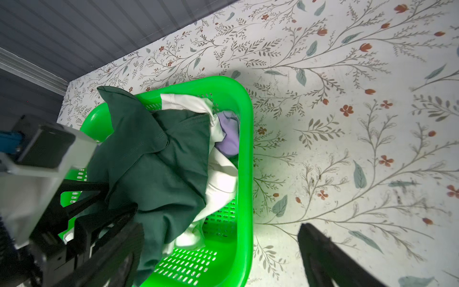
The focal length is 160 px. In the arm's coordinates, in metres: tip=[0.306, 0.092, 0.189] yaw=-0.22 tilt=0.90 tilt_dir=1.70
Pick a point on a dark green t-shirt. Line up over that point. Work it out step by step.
Dark green t-shirt: pixel (154, 161)
Going straight down, the gripper lands at: (253, 220)
Gap right in the image ≈ -0.134 m
Gap up in the image ≈ 0.068 m
Image right, in the arm's axes = (cos(yaw), sin(yaw)) = (cos(-0.22), sin(-0.22)) = (0.976, -0.218)
Image up, in the arm's axes = (-sin(yaw), cos(yaw)) = (0.218, 0.976)
Move = gap right × image right + gap up × image up = -0.134 × (0.976, -0.218) + 0.068 × (0.218, 0.976) = (-0.116, 0.096) m
Goal = tip + move = (0.306, 0.092) + (-0.116, 0.096) = (0.190, 0.188) m
Distance to move = √((-0.116)² + 0.096²) = 0.151 m
Lined up before moving (within 0.02 m)? 0.151 ≥ 0.02, so no
